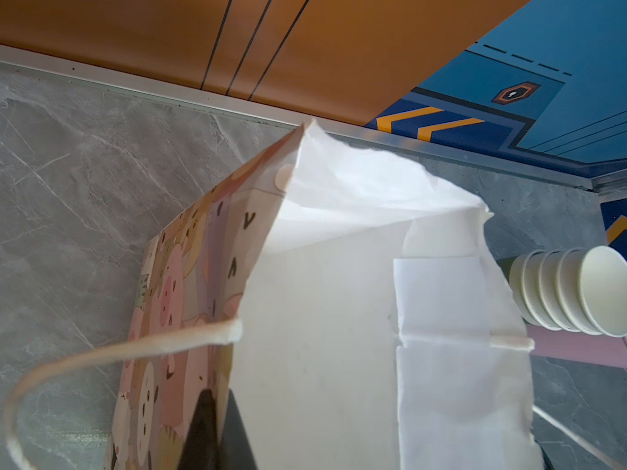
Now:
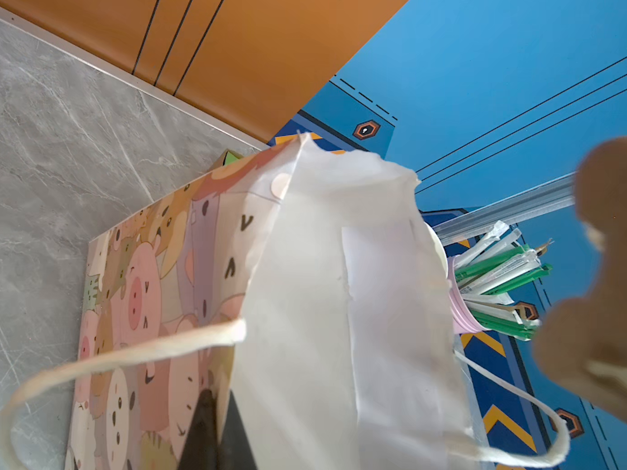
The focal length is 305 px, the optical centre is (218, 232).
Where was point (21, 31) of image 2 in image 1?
[86, 88]
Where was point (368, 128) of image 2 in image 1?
[518, 91]
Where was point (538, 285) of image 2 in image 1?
out of view
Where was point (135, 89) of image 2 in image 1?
[207, 114]
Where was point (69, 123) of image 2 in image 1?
[150, 185]
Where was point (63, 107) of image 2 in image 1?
[141, 168]
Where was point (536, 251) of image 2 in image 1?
out of view
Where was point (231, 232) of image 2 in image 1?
moved
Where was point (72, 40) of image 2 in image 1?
[134, 70]
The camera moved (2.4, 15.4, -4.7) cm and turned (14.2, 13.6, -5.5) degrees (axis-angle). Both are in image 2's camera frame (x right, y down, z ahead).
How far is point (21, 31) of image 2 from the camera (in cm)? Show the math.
Same point in image 1: (86, 88)
Lens distortion: small, but non-square pixels can throw off triangulation
Depth by eye ≈ 39.8 cm
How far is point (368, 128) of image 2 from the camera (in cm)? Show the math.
Same point in image 1: (518, 91)
Lens distortion: small, but non-square pixels can throw off triangulation
Depth by eye ≈ 56.6 cm
